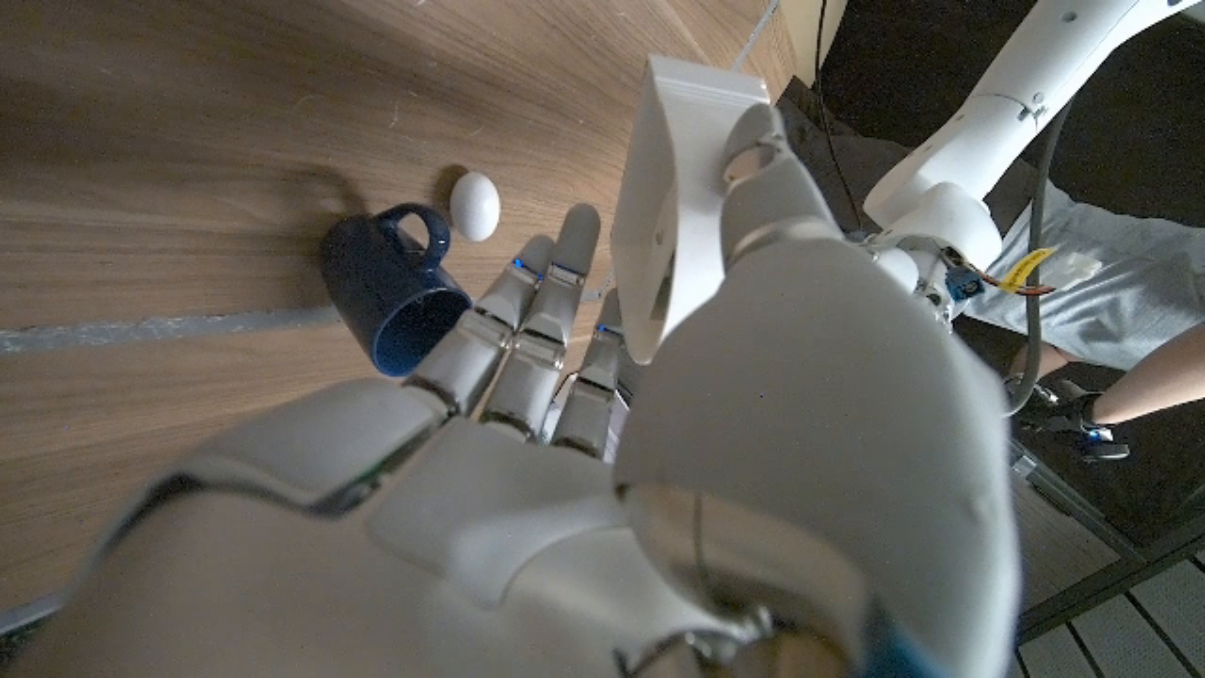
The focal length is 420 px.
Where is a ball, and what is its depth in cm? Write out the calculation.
Position in the image: (477, 200)
Edges: (450, 207), (499, 207)
Apparent size = 499 − 450 = 49 px
Real size ≈ 4.3 cm
Distance = focal length × real size ÷ apparent size = 420 × 4.3 ÷ 49 = 36.9 cm
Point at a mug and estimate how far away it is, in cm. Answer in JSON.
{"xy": [392, 285], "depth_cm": 29.6}
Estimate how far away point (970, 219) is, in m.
0.304
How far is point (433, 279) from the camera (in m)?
0.308
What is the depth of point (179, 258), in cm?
27.0
